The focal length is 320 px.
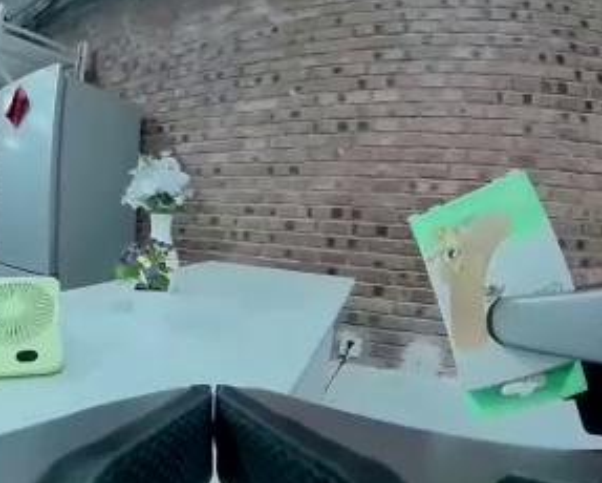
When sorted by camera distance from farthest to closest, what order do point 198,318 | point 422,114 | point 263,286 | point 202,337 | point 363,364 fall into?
1. point 363,364
2. point 422,114
3. point 263,286
4. point 198,318
5. point 202,337

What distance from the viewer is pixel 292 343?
575 millimetres

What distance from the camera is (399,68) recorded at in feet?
3.967

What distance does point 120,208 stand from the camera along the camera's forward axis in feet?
4.388

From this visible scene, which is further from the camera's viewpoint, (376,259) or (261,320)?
(376,259)

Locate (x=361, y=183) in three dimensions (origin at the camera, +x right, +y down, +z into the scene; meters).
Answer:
(0.247, -0.228, 1.291)

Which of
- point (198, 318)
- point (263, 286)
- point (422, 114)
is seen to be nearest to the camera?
point (198, 318)

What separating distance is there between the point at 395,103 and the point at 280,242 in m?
0.740

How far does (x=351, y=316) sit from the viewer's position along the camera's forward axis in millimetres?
1350

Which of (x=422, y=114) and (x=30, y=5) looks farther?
(x=30, y=5)

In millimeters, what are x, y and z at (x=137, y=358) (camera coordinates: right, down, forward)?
(-234, 179, 413)

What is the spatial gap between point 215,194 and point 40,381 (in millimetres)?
1224

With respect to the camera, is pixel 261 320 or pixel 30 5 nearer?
pixel 261 320

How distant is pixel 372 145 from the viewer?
126.6cm

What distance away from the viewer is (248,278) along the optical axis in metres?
1.090

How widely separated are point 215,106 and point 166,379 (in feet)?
4.374

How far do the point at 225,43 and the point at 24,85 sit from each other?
0.967m

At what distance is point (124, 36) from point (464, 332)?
83.90 inches

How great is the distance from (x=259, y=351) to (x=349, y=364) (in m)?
0.957

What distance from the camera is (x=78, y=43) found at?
5.127 feet

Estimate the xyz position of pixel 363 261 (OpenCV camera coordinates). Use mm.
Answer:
(255, 80, 1319)

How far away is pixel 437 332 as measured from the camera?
4.191 feet

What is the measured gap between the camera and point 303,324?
68.3 cm
